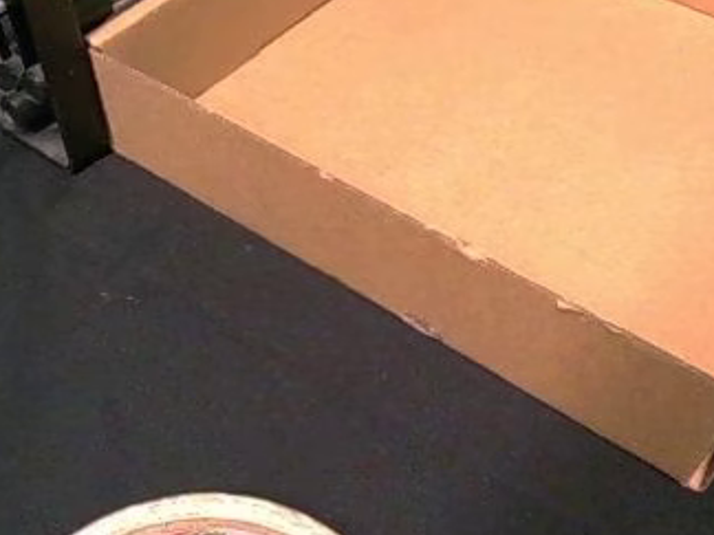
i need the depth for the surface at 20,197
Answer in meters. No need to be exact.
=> 0.26m.
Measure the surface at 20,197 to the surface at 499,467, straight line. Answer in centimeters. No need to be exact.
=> 16cm.
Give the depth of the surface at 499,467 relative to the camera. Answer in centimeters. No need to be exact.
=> 20cm.
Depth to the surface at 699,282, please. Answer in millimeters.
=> 242mm.
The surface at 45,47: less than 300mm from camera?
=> Yes.
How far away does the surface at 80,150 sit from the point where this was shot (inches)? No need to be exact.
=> 10in.
